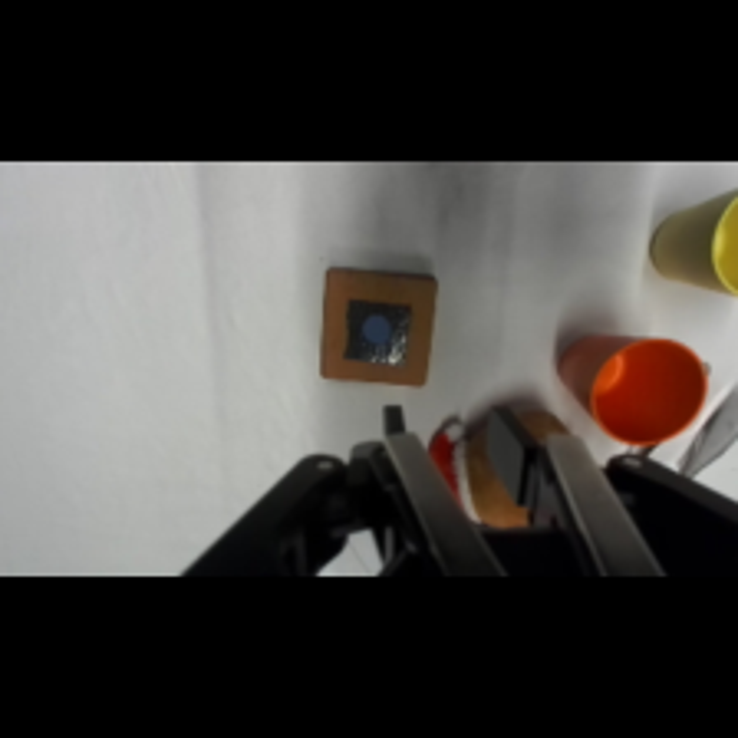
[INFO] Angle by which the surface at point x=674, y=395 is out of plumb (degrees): 8
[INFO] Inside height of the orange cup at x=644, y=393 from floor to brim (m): 0.076
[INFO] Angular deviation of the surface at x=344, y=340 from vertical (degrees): 87
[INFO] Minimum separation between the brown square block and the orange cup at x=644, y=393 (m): 0.111
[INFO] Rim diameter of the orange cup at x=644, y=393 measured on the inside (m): 0.074
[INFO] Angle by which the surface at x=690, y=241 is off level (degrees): 81
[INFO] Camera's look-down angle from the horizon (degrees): 77
